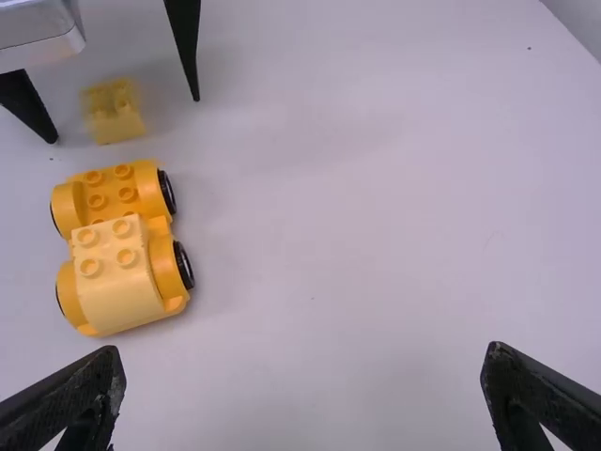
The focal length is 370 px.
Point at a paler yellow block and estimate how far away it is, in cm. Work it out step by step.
Position in the image: (111, 105)
Endpoints: (105, 82), (119, 141)
Span in the image = sqrt((119 - 105)^2 + (141 - 82)^2) = 61 px
Real span: about 4.0 cm
Depth = focal length * real span / span in the image = 370 * 4.0 / 61 = 24.3 cm
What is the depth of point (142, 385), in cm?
18.3
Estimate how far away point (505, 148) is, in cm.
26.5
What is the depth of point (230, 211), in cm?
22.9
